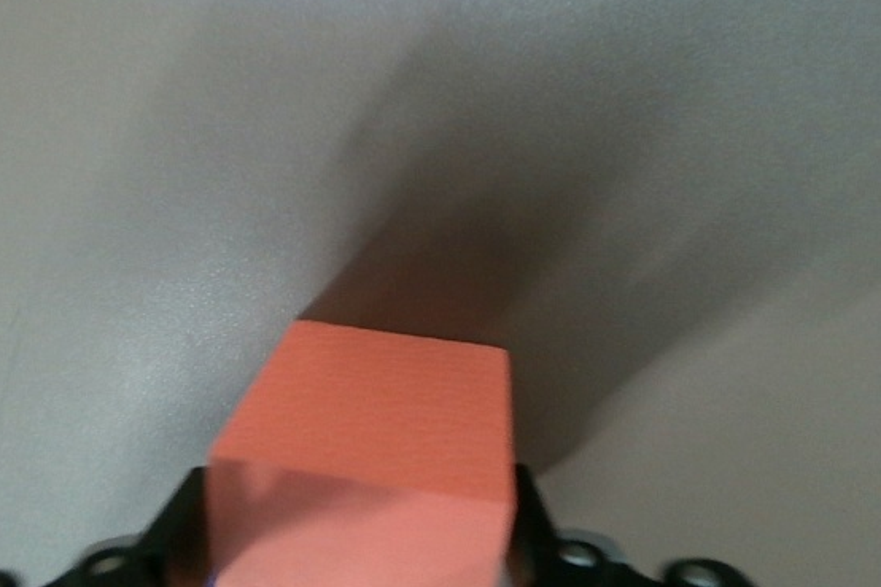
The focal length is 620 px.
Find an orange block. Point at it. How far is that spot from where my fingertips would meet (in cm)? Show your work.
Where the fingertips would meet: at (360, 484), depth ≈ 16.4 cm
Orange block: at (360, 476), depth ≈ 11.3 cm
Ahead = object depth − fingertip depth = 11.3 − 16.4 = -5.1 cm
Right of the fingertips ≈ 0.3 cm
Down from the fingertips ≈ -2.0 cm
Straight-line distance = √(ahead² + right² + down²) = √((-5.1)² + 0.3² + (-2.0)²) = 5.5 cm
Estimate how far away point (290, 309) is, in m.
0.173
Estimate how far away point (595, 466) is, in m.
0.180
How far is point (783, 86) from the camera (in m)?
0.135
